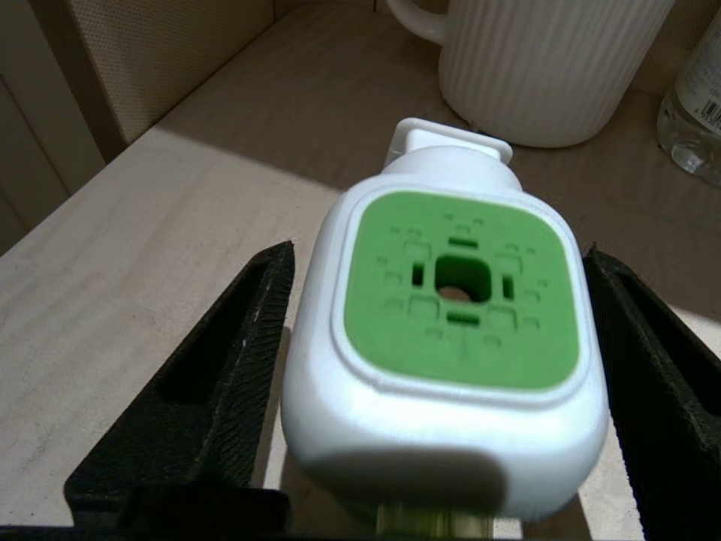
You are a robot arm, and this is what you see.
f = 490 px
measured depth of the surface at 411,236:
73 mm.
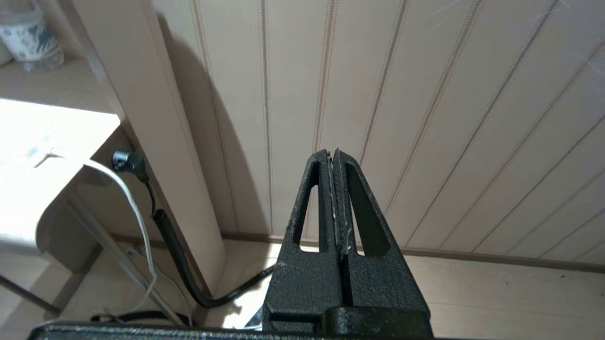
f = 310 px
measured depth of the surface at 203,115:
729 mm.
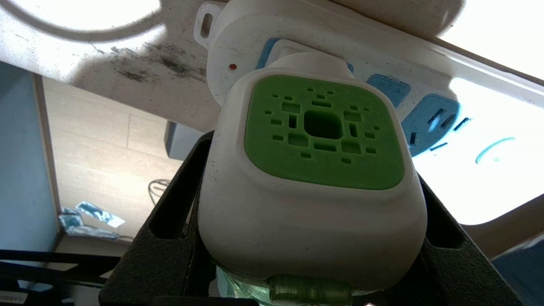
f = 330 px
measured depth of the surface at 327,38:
117 mm.
